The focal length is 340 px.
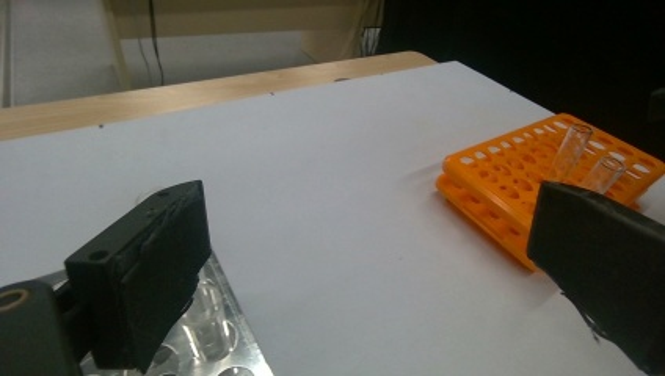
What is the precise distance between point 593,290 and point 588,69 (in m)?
1.12

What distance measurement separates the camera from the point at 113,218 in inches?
10.58

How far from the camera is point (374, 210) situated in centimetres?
32.0

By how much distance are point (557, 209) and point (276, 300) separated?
0.20 m

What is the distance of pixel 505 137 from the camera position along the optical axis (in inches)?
14.24

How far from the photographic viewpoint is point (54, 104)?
40.1cm

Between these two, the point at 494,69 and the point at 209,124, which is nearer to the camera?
the point at 209,124

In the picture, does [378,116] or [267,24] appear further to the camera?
[267,24]

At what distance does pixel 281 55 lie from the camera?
7.024 feet

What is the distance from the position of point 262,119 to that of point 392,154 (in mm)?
159

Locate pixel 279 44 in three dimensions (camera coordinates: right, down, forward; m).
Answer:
(-0.349, -0.961, 2.268)

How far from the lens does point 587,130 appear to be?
9.81 inches

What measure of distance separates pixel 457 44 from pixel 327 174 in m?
1.21

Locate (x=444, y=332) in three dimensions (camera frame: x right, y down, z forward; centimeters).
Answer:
(8.0, 10.2, 24.0)

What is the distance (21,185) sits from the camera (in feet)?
0.92

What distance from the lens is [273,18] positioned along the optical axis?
1566mm

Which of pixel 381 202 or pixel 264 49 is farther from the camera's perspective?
pixel 264 49
